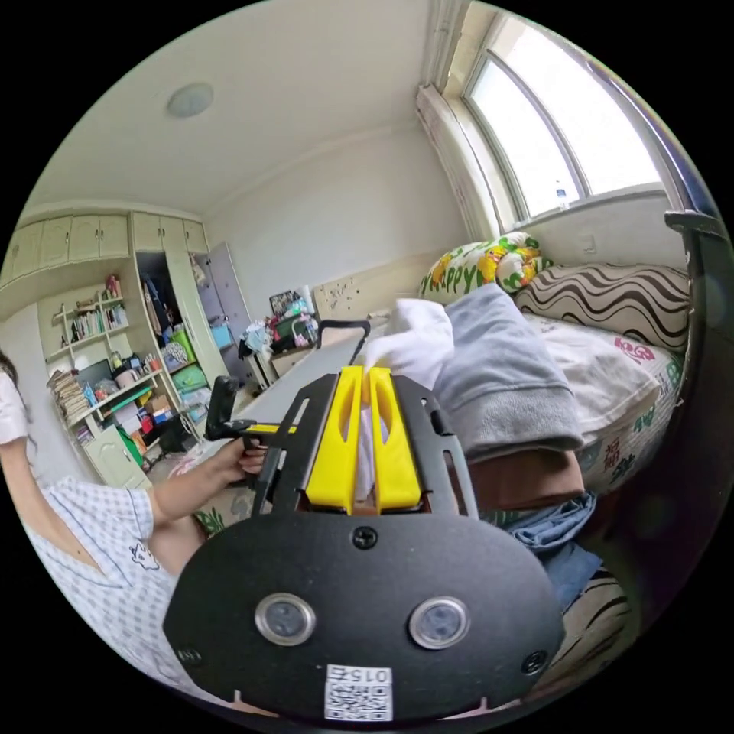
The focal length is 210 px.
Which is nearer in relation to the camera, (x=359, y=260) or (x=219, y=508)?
(x=219, y=508)

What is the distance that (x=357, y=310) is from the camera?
2611 mm

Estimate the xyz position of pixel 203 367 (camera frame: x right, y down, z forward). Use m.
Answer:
(-2.099, -0.048, 2.290)

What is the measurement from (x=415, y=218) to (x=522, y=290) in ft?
5.947

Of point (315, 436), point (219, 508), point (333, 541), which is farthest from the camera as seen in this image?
point (219, 508)

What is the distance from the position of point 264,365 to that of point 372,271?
1752 millimetres

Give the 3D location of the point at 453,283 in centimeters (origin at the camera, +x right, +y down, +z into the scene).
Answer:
(62.3, -63.3, 141.0)

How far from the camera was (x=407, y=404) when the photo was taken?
0.089 metres

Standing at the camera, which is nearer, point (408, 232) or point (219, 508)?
point (219, 508)

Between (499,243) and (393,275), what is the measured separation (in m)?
1.524

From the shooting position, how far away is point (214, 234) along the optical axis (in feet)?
8.117

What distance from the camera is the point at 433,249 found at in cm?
228.3

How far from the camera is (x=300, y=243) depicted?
8.076 ft

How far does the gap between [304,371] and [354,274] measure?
169.7cm

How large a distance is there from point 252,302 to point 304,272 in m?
0.930

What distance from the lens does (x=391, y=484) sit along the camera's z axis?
6.2 centimetres

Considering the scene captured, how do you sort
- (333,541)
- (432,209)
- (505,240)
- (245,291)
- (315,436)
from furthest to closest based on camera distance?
(245,291) > (432,209) > (505,240) > (315,436) > (333,541)

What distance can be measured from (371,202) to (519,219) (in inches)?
67.28

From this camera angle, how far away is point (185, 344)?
83.03 inches

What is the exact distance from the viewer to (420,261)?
2352 mm

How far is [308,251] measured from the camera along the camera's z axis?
2.495m

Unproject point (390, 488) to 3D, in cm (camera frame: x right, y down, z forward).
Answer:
(0.7, 3.6, 6.1)
